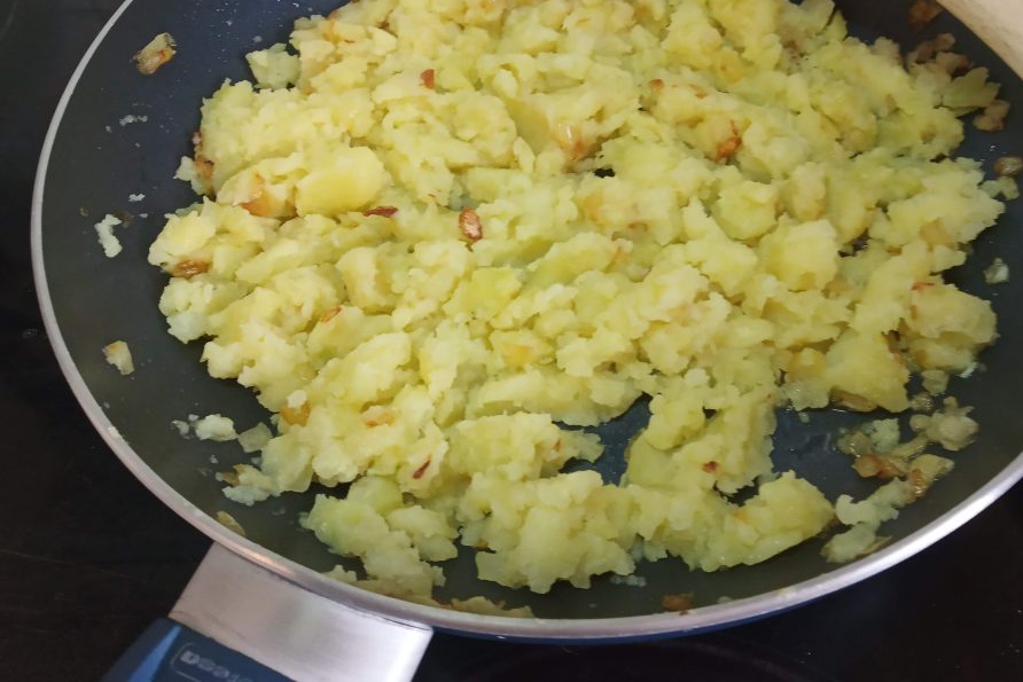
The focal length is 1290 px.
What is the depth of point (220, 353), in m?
0.307
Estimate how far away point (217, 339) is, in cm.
31.5
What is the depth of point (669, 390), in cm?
30.7
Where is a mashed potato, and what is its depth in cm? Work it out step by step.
Pixel: (568, 253)
Edges: (162, 306), (996, 201)
Size in the image = sqrt((996 - 162)**2 + (306 - 201)**2) = 841 px
Real size ~ 21.0 cm
Depth = focal length * real size / size in the image = 1290 * 21.0 / 841 = 32.2 cm
